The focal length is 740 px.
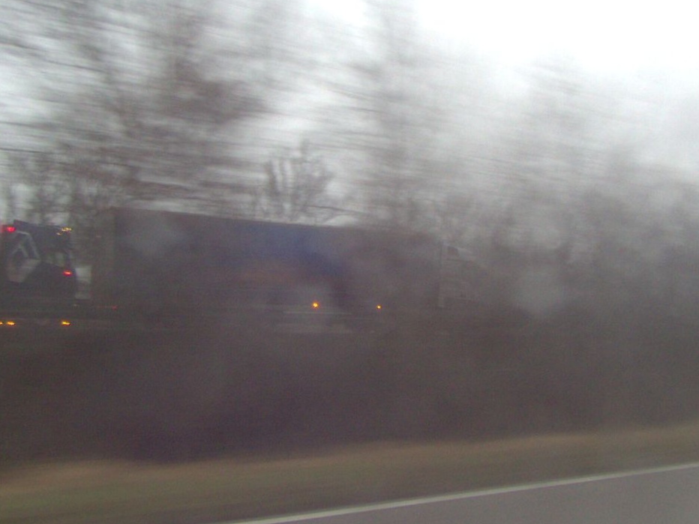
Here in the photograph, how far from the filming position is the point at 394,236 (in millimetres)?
12304

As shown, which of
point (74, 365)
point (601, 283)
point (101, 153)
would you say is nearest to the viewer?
point (74, 365)

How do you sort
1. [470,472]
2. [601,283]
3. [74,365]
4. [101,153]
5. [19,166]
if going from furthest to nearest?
[601,283] > [19,166] > [101,153] > [74,365] > [470,472]

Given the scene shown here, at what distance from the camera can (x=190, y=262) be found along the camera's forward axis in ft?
35.0

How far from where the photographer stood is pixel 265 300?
1104 cm

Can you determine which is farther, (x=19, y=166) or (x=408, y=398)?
(x=19, y=166)

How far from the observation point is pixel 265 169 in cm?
1114

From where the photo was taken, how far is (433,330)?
41.7ft

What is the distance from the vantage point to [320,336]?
1305 cm

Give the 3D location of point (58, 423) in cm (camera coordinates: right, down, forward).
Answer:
(-371, 198, 912)

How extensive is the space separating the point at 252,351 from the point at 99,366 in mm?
2167

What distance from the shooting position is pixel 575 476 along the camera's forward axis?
7.39 m

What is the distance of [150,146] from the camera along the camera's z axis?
10.2 meters

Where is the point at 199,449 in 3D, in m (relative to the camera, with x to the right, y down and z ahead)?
(-2.18, 2.60, 10.43)

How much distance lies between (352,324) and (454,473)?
5.14 meters

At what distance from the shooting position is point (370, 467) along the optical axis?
24.4 feet

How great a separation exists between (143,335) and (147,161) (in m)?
2.40

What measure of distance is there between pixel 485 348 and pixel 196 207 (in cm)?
582

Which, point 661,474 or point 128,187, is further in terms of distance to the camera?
point 128,187

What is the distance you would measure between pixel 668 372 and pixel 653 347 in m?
0.83

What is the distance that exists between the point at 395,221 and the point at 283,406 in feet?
11.8

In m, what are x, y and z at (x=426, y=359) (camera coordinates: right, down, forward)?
(1.25, 1.56, 12.22)

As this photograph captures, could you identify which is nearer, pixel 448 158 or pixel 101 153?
pixel 101 153
